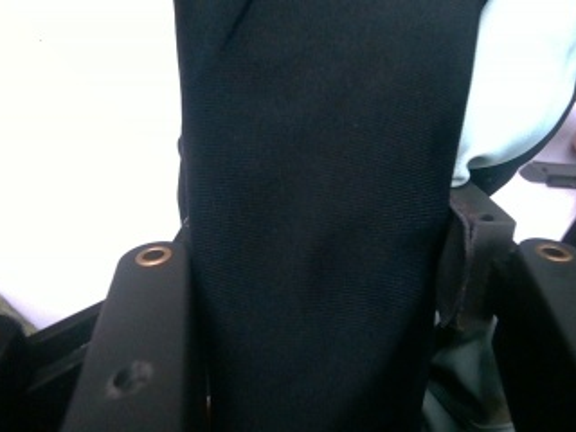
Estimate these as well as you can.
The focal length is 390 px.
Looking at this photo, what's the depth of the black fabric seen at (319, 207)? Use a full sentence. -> In this image, the depth of the black fabric seen at (319, 207) is roughly 7.8 centimeters.
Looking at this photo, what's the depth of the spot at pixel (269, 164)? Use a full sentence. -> In this image, the depth of the spot at pixel (269, 164) is roughly 7.6 centimeters.
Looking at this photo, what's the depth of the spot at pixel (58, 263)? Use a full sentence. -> In this image, the depth of the spot at pixel (58, 263) is roughly 34.8 centimeters.
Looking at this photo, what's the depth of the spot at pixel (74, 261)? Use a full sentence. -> In this image, the depth of the spot at pixel (74, 261) is roughly 34.8 centimeters.
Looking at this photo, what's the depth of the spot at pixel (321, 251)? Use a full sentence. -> In this image, the depth of the spot at pixel (321, 251) is roughly 7.9 centimeters.
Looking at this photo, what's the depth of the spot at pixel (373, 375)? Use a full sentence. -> In this image, the depth of the spot at pixel (373, 375) is roughly 8.4 centimeters.
